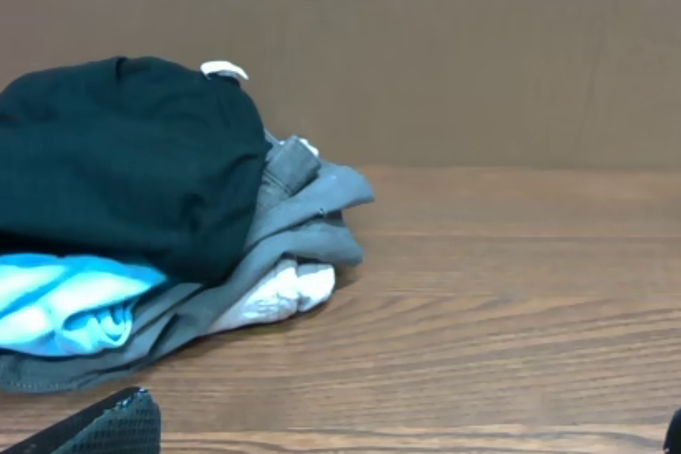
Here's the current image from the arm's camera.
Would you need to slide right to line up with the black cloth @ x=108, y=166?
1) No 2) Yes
1)
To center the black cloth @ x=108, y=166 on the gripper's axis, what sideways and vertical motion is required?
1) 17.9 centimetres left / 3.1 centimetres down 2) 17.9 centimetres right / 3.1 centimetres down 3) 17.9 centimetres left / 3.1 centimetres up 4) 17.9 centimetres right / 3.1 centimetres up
1)
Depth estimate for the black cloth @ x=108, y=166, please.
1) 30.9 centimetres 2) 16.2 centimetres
1)
